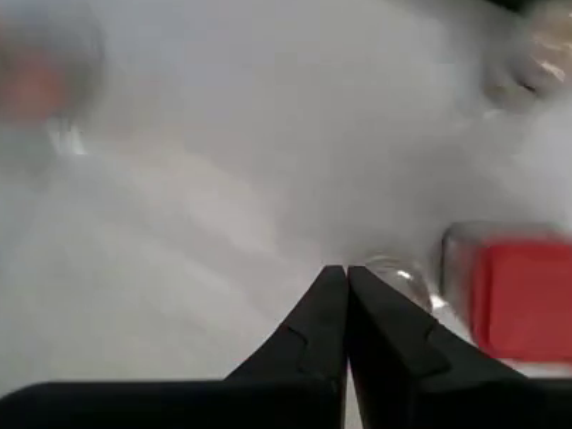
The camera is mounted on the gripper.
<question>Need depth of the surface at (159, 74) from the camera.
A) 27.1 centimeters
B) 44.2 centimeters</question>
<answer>A</answer>
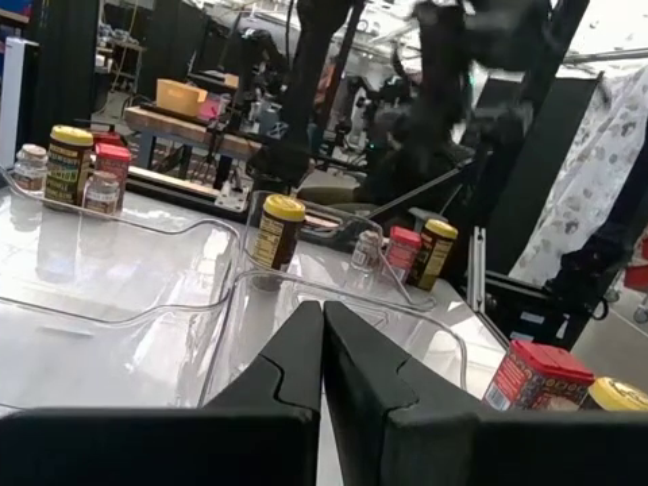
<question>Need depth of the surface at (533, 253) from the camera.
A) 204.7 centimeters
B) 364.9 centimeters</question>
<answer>B</answer>
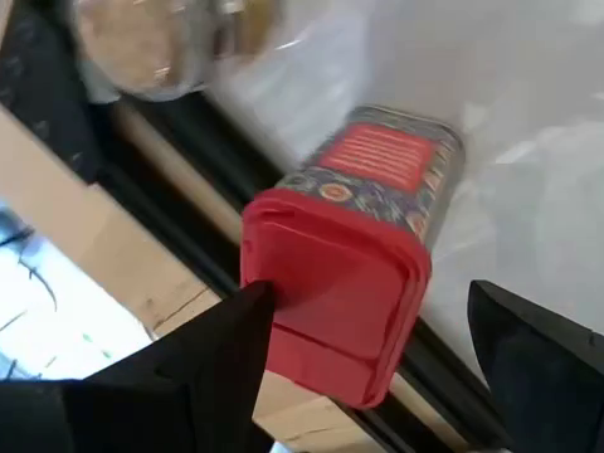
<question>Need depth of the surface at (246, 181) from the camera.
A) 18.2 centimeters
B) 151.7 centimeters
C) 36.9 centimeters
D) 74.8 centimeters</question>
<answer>A</answer>
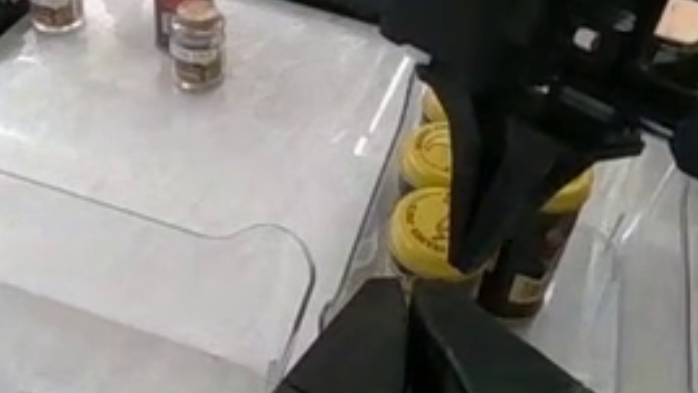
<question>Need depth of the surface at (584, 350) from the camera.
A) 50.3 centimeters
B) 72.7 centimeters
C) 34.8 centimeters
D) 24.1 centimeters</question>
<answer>A</answer>
